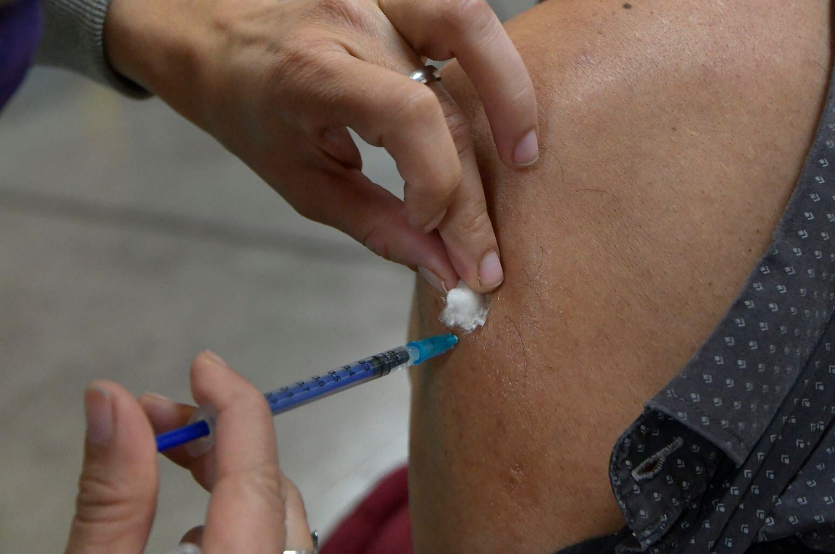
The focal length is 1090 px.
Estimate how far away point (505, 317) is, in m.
0.341
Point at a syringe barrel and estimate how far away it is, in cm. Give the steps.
Position in the image: (335, 379)
Edge pixels: (267, 402), (407, 353)
Span in pixels = √((407 - 267)² + (402 - 353)²) = 148 px
True span ≈ 4.8 cm
Depth = focal length × true span / span in pixels = 1090 × 4.8 / 148 = 35.4 cm
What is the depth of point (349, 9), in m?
0.353
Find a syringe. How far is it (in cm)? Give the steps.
Position in the image: (314, 388)
Edge pixels: (159, 444), (456, 338)
Span in pixels = √((456 - 159)² + (444 - 338)²) = 315 px
True span ≈ 10.0 cm
Depth = focal length × true span / span in pixels = 1090 × 10.0 / 315 = 34.6 cm
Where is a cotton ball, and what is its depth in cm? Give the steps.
Position in the image: (464, 308)
Edge pixels: (453, 327), (473, 291)
Span in pixels = √((473 - 453)² + (327 - 291)²) = 41 px
True span ≈ 1.3 cm
Depth = focal length × true span / span in pixels = 1090 × 1.3 / 41 = 34.6 cm
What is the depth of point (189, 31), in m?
0.409
